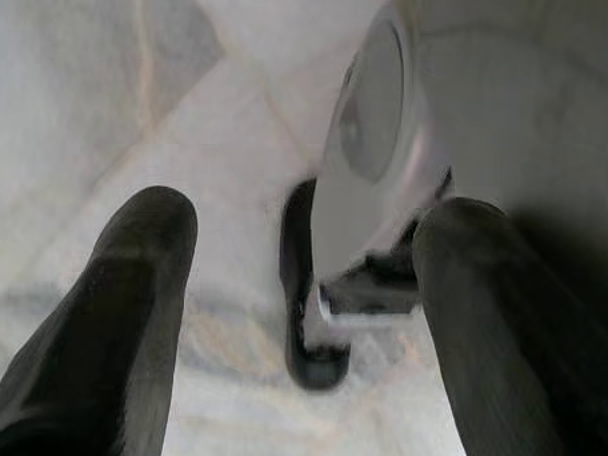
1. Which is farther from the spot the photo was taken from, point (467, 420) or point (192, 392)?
Point (192, 392)
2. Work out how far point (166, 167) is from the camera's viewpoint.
52.6 centimetres
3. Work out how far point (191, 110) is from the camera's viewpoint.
52.6 centimetres
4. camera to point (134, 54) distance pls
52.2 centimetres
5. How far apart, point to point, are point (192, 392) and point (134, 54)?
34.5 centimetres
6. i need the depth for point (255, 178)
53.1 centimetres
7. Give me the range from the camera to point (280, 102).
53.0 centimetres
